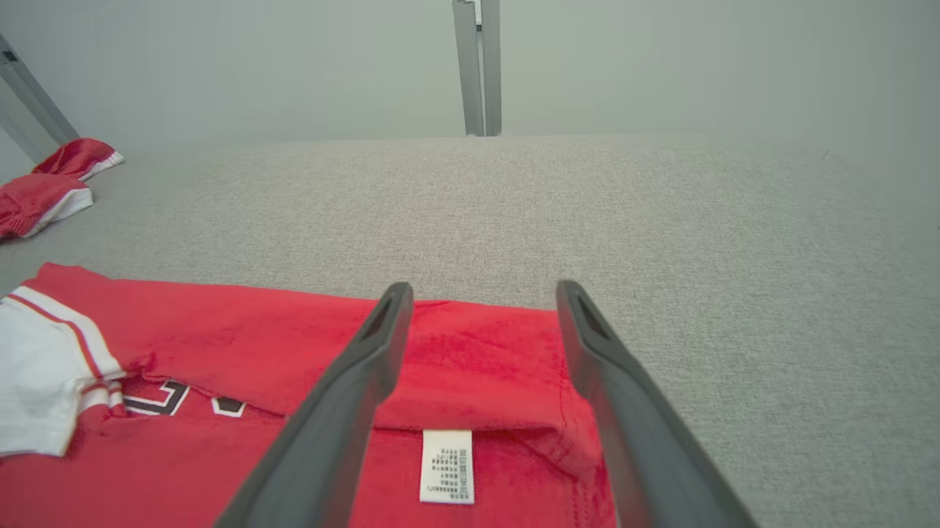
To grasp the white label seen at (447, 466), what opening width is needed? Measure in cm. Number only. 2.5
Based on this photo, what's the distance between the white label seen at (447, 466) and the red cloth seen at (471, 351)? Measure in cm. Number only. 5.8
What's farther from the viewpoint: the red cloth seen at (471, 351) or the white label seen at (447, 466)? red cloth
